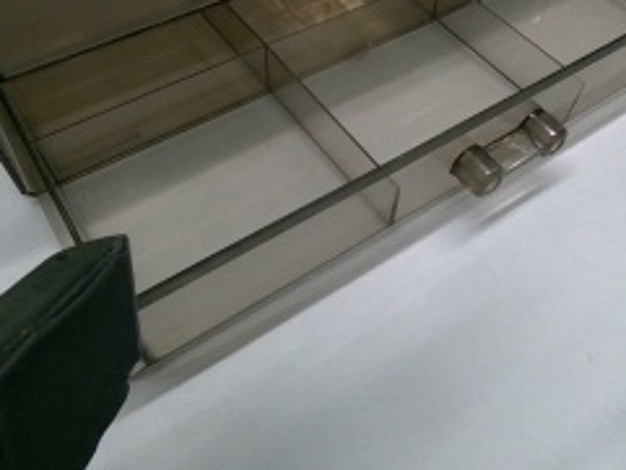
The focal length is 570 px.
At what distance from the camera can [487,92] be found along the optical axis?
189 millimetres

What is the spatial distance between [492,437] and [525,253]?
0.052 meters

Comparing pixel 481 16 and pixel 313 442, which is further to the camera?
pixel 481 16

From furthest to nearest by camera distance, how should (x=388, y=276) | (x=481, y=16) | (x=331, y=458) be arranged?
(x=481, y=16) > (x=388, y=276) > (x=331, y=458)

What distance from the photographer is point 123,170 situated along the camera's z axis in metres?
0.172

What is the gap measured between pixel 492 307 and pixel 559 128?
54mm

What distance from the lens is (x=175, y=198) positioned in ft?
0.542

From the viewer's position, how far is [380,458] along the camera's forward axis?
12.4cm

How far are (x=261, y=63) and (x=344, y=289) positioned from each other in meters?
0.080

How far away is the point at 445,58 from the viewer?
0.654 ft

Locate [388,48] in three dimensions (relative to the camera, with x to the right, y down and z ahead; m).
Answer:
(0.028, -0.068, 0.203)

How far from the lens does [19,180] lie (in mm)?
158

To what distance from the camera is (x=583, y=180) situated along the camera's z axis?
0.168 m

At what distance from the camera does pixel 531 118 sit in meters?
0.155

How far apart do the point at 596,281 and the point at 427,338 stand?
4.9cm

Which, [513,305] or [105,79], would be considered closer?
[513,305]

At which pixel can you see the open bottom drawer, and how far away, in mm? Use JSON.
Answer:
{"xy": [336, 157], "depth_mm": 171}

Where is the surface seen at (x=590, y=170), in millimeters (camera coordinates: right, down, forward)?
(85, -20, 170)
